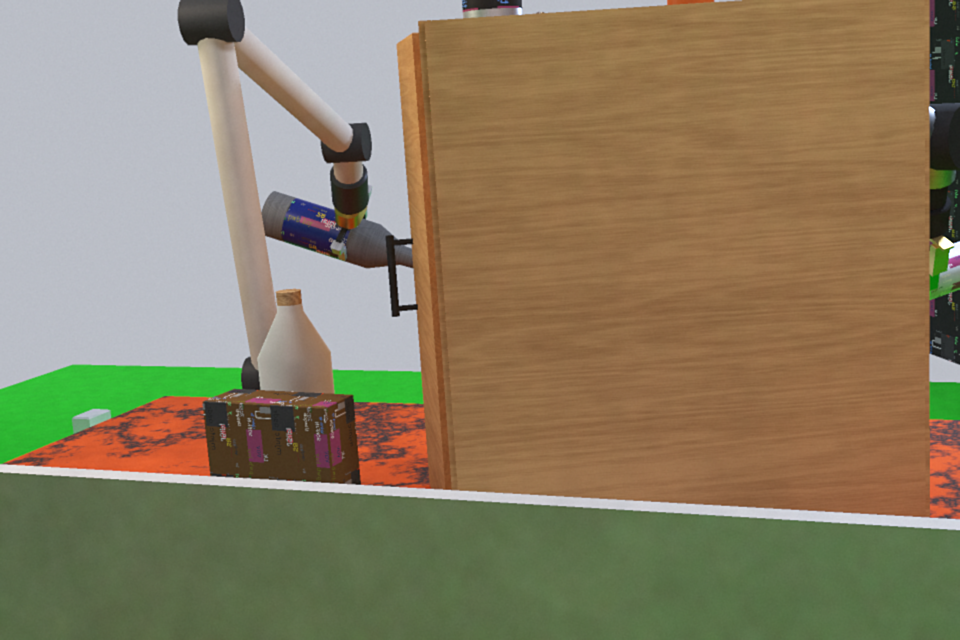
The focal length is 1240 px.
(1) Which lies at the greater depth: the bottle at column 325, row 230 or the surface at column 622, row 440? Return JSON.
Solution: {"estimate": "bottle at column 325, row 230"}
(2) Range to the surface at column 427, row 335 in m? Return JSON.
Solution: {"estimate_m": 1.53}
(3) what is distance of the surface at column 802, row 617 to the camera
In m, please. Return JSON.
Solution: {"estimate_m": 0.84}
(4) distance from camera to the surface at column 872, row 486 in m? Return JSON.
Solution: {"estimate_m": 1.28}
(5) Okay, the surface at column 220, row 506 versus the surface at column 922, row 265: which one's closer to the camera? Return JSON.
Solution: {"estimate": "surface at column 220, row 506"}
